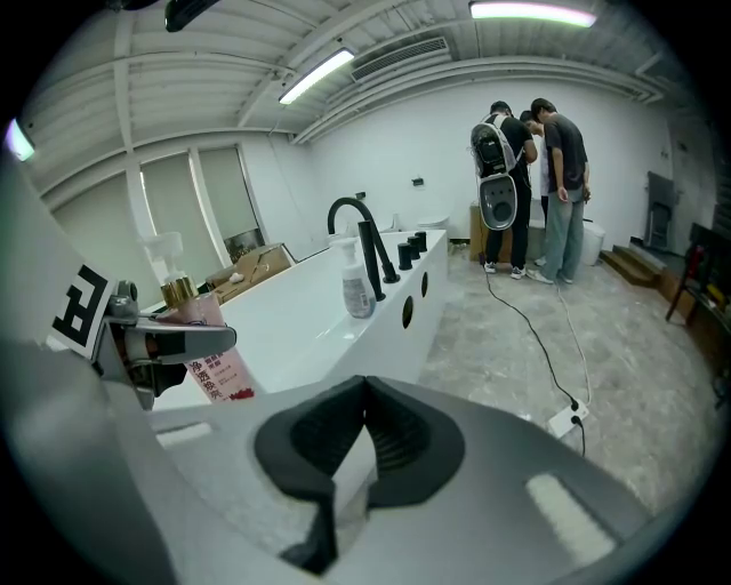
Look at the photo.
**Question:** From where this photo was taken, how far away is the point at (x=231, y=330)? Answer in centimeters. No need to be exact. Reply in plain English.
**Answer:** Relative to the camera, the point at (x=231, y=330) sits at a depth of 15 centimeters.

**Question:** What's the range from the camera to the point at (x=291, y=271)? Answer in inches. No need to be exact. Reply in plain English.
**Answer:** The depth of the point at (x=291, y=271) is 37 inches.

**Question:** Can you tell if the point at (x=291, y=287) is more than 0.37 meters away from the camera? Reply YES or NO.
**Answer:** YES.

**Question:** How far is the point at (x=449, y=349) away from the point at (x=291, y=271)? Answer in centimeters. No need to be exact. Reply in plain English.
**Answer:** distance from the point at (x=449, y=349) to the point at (x=291, y=271) is roughly 101 centimeters

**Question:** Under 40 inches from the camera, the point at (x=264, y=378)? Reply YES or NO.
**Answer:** YES.

